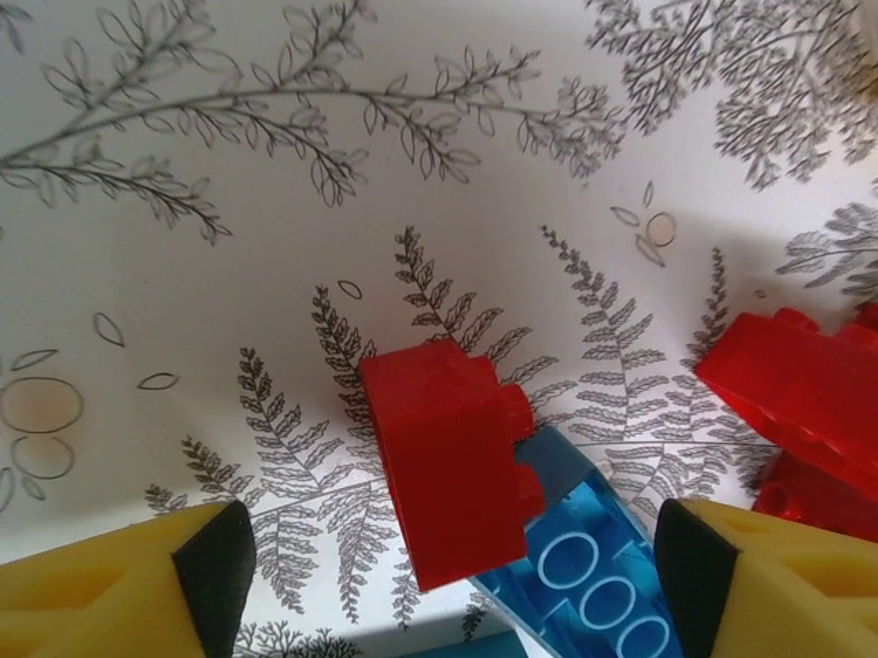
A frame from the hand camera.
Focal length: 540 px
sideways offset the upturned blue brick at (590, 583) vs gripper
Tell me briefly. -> I'd say 3 centimeters right.
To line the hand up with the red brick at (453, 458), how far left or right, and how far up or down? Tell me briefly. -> Roughly 0 centimeters left and 2 centimeters up.
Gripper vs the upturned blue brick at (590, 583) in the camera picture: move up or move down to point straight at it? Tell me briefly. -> Down from the camera's view.
